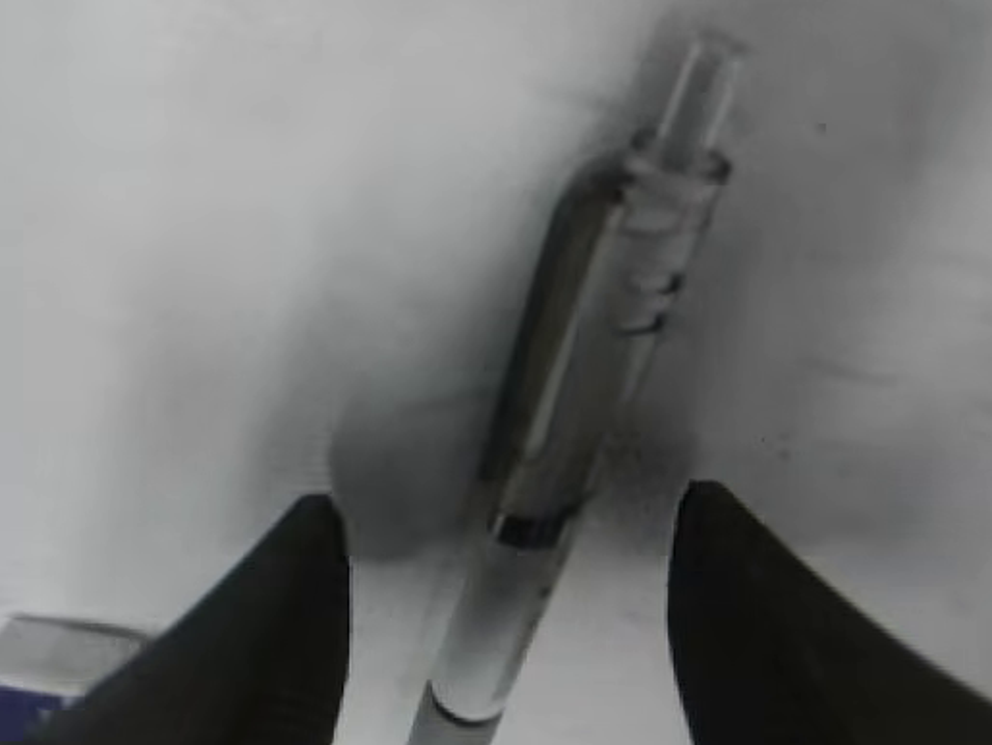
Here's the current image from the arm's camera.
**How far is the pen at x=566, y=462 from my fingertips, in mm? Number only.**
15

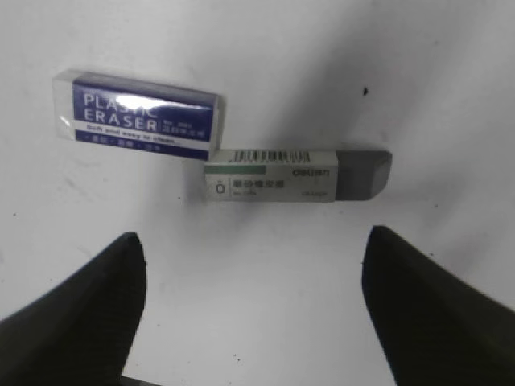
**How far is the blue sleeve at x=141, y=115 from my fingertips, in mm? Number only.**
58

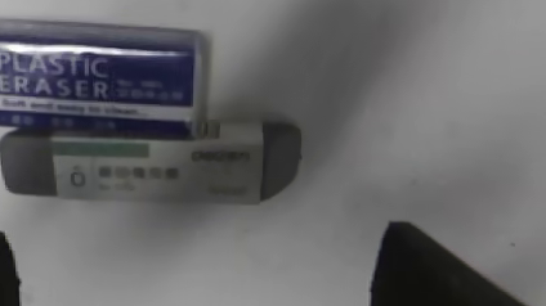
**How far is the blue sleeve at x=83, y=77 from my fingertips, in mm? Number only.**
45

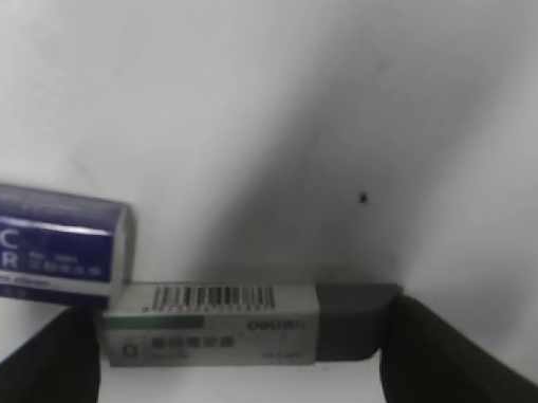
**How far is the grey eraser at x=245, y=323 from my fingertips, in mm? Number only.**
11

